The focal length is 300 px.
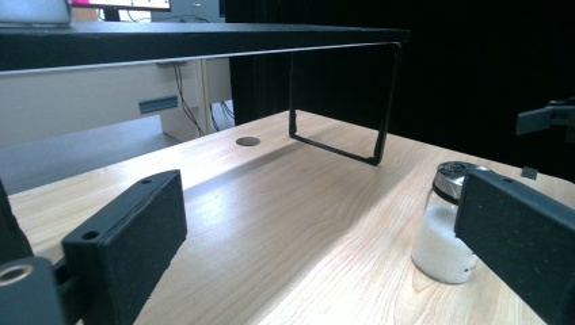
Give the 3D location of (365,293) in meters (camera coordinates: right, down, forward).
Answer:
(0.077, 0.128, 0.290)

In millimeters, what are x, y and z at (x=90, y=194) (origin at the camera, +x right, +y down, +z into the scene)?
(-294, 47, 436)

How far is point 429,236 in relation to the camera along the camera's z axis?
303mm

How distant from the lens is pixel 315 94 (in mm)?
1446

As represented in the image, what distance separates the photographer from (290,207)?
0.422 m

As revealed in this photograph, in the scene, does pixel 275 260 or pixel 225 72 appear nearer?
pixel 275 260

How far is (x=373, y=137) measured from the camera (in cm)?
69.5

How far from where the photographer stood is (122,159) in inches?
72.41

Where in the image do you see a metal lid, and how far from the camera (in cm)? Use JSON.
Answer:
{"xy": [453, 176], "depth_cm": 27.4}

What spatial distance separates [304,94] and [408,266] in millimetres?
1268

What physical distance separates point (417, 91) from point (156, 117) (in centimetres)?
221.5

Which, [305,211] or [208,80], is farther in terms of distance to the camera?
[208,80]

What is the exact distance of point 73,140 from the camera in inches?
83.16

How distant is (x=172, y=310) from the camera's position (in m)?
0.266

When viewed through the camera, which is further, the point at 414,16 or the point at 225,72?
the point at 225,72

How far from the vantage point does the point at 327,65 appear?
53.06 inches

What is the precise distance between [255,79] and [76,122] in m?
0.886

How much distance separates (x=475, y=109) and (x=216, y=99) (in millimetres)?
1431
